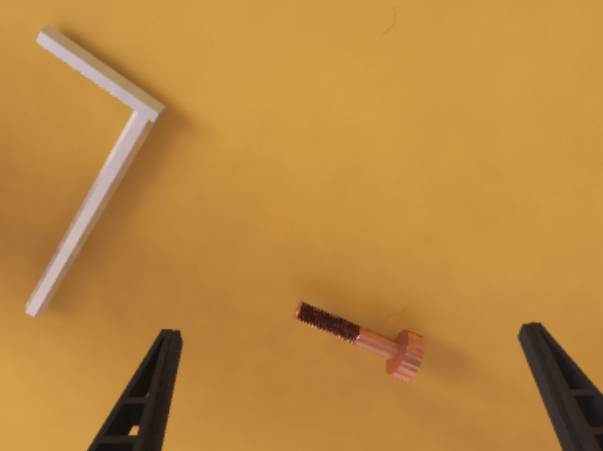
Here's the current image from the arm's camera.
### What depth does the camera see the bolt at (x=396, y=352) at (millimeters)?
approximately 158 mm

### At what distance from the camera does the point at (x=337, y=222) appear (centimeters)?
approximately 15.1 cm

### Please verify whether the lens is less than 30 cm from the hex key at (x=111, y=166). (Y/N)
Y

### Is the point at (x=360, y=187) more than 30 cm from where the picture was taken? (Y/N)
N

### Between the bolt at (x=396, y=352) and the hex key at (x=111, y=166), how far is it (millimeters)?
approximately 94 mm

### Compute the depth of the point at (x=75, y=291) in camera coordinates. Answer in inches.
approximately 6.9 in

